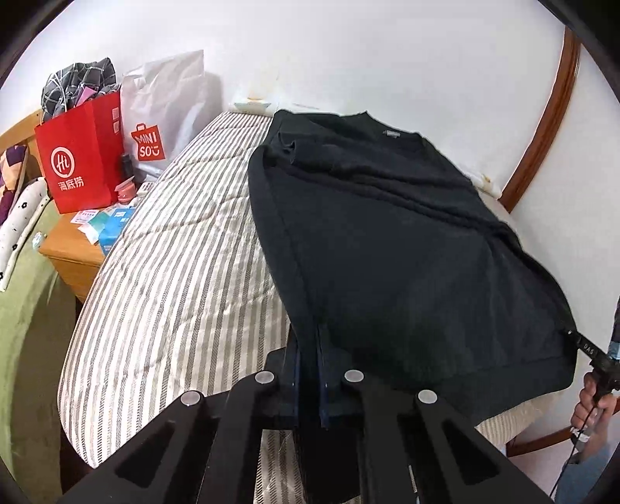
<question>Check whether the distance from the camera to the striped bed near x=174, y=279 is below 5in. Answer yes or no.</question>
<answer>no</answer>
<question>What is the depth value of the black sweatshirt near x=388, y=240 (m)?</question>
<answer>0.246</answer>
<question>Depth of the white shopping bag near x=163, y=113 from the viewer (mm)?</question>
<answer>355</answer>
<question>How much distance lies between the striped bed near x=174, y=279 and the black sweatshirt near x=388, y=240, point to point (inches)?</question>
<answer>8.4</answer>
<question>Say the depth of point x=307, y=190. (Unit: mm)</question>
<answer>275</answer>
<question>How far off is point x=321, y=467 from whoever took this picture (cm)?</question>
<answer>9.1</answer>
